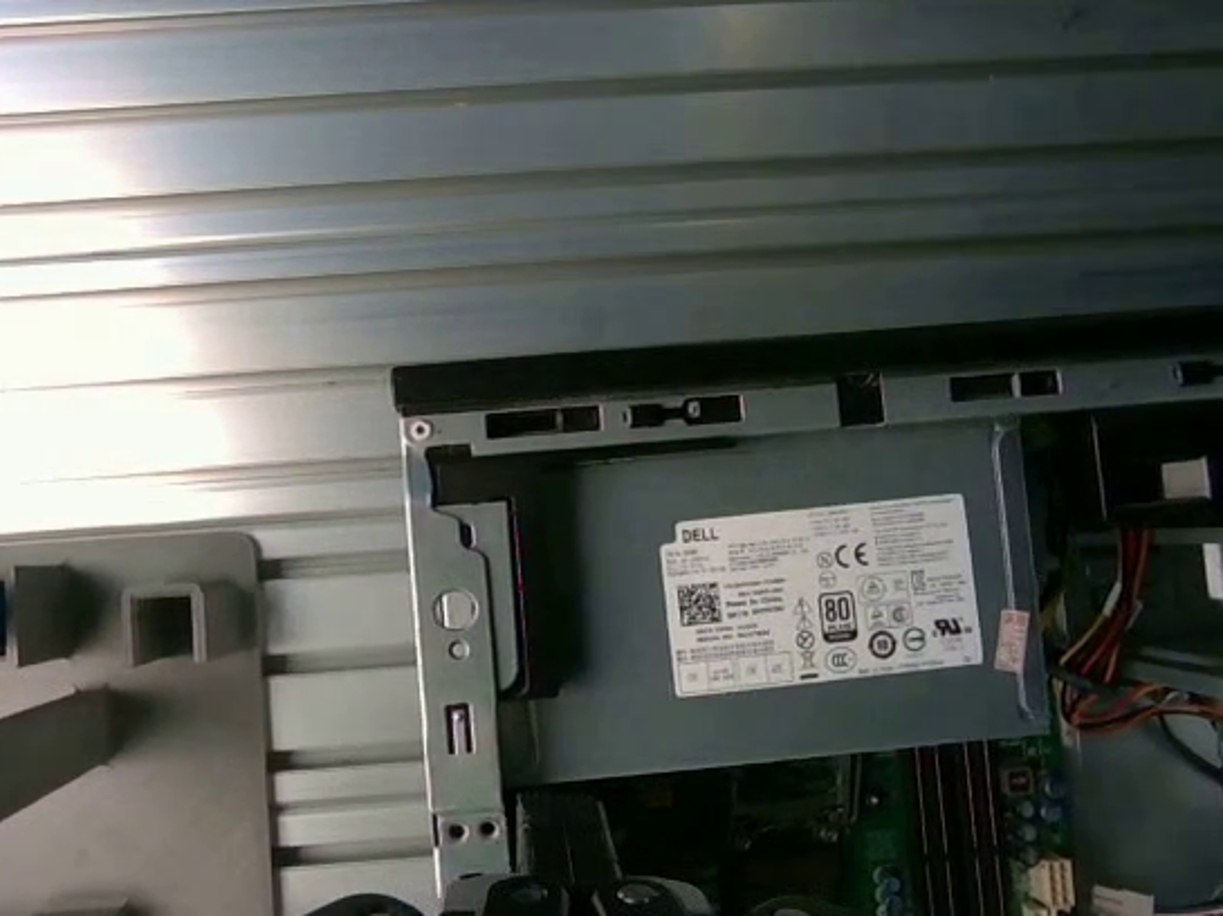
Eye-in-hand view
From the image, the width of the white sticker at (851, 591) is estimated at 41 mm.
